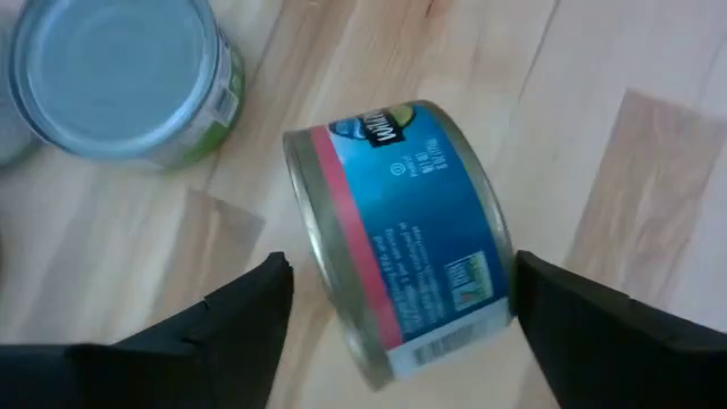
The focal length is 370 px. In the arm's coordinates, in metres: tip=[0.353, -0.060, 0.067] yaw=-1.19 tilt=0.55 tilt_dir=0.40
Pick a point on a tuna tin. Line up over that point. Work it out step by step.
Tuna tin: at (402, 215)
Where the gripper would land: (400, 272)
Offset right in the picture ≈ -0.002 m
Offset up in the picture ≈ 0.012 m
Picture right, in the arm's axes = (cos(yaw), sin(yaw)) = (cos(-1.19), sin(-1.19)) = (0.372, -0.928)
Picture up, in the arm's axes = (-sin(yaw), cos(yaw)) = (0.928, 0.372)
Move = offset right × picture right + offset up × picture up = -0.002 × (0.372, -0.928) + 0.012 × (0.928, 0.372) = (0.010, 0.006) m
Goal = tip + move = (0.353, -0.060) + (0.010, 0.006) = (0.363, -0.054) m
Distance to move = √(0.010² + 0.006²) = 0.012 m
Lined up already (within 0.02 m)? 0.012 < 0.02, so yes
